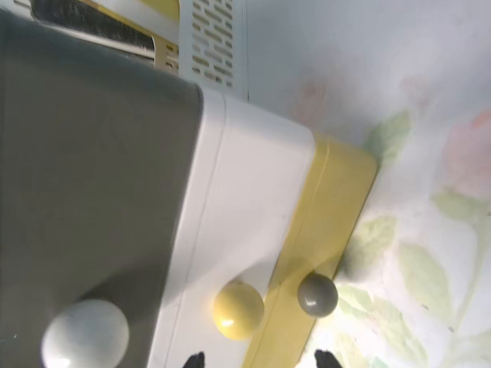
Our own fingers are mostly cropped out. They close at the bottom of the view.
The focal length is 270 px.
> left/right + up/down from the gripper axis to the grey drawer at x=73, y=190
It's 65mm left and 51mm up in the gripper's frame.
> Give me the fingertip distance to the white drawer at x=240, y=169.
I'd put it at 78mm.
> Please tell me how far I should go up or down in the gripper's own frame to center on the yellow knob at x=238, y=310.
In the end effector's frame, the vertical correction needed to align with the yellow knob at x=238, y=310 is 22mm down.
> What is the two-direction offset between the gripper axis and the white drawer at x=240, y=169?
The gripper should go 8mm left and 46mm up.
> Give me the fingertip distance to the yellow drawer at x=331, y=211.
I'd put it at 116mm.
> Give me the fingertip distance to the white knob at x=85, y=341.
I'd put it at 64mm.
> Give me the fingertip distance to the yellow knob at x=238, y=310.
I'd put it at 51mm.
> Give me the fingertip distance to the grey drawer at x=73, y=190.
I'd put it at 86mm.
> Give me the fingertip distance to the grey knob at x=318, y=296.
I'd put it at 103mm.
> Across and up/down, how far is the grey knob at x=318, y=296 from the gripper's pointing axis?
Aligning the claw with the grey knob at x=318, y=296 in gripper coordinates takes 44mm right and 46mm down.
